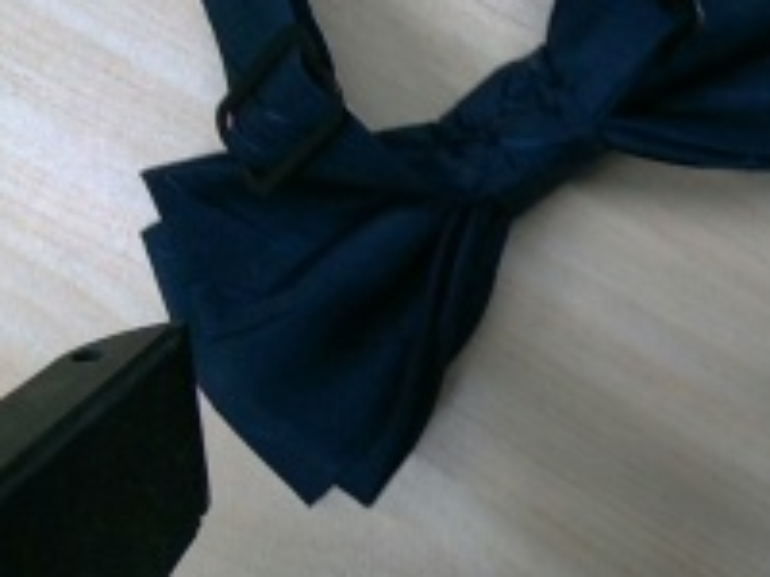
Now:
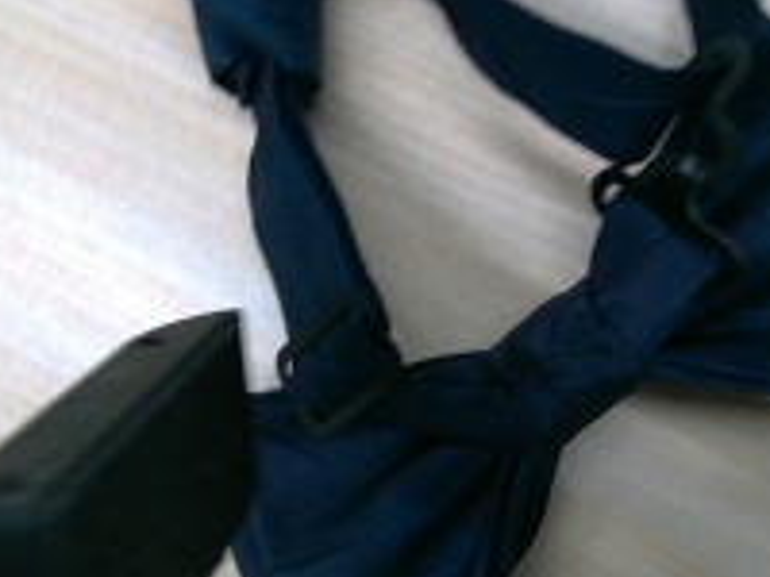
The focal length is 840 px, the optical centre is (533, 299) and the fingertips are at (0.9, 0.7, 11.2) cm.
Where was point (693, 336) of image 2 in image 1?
[652, 108]
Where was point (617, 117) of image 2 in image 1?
out of view
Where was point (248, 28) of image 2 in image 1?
out of view
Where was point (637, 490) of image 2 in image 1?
[589, 281]
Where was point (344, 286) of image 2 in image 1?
[286, 24]
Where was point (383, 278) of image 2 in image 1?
[333, 43]
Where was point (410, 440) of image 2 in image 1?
[352, 204]
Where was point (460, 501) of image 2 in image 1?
[401, 269]
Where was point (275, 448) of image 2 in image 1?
[219, 217]
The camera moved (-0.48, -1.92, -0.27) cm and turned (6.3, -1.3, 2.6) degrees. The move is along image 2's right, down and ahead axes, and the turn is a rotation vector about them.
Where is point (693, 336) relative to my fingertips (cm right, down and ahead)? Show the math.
Match in image 1: (652, 108)
Lens distortion: small
Without the rotation = (652, 108) rotated by (-6.3, 1.3, -2.6) degrees = (662, 197)
Shift in y = 197 − 336 = -139 px
Pixels from centre = 197 − 299 = -102 px
Depth = (focal length × move down − pixels from centre × move ahead) ÷ shift = (840 × (-1.92) − (-102) × (-0.27)) ÷ (-139) = (-1612.8 − 27.54) ÷ (-139) = -1640.34 ÷ (-139) = 11.8 cm
Right of the camera = (x − centre x) × depth ÷ focal length = (693 − 533) × 11.8 ÷ 840 = 2.2 cm
Down from the camera = (y − centre y) × depth ÷ focal length = (336 − 299) × 11.8 ÷ 840 = 0.5 cm
From the fingertips = (right, down, depth) − fingertips = (2.2, 0.5, 11.8) − (0.9, 0.7, 11.2) = (1.3, -0.2, 0.6) cm
Would the fingertips close on that exact spot? maybe
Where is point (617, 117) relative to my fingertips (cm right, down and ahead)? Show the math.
Match in image 1: out of view, so can't triangulate
Depth by eye ≈ 12.0 cm
Right of the camera = (x − centre x) × depth ÷ focal length = (617 − 533) × 12.0 ÷ 840 = 1.2 cm
Down from the camera = (y − centre y) × depth ÷ focal length = (117 − 299) × 12.0 ÷ 840 = -2.6 cm
From the fingertips = (right, down, depth) − fingertips = (1.2, -2.6, 12.0) − (0.9, 0.7, 11.2) = (0.3, -3.3, 0.8) cm
Would the fingertips close on that exact spot? no
